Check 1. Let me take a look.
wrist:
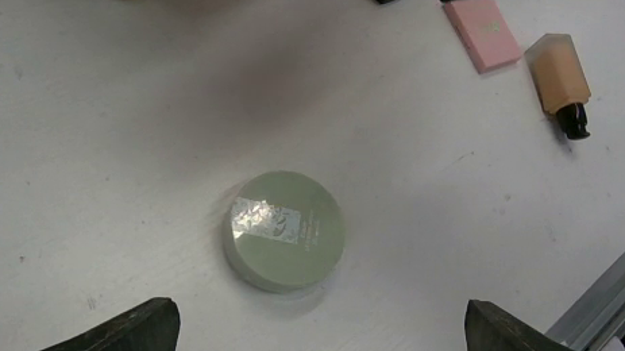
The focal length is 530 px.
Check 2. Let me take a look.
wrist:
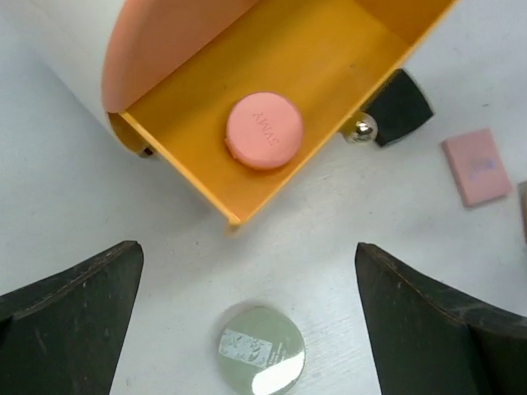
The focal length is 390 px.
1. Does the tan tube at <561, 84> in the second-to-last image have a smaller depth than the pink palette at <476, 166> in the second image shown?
No
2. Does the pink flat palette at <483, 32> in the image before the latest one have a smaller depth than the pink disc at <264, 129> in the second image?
No
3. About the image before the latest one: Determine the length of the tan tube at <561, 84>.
10.3 cm
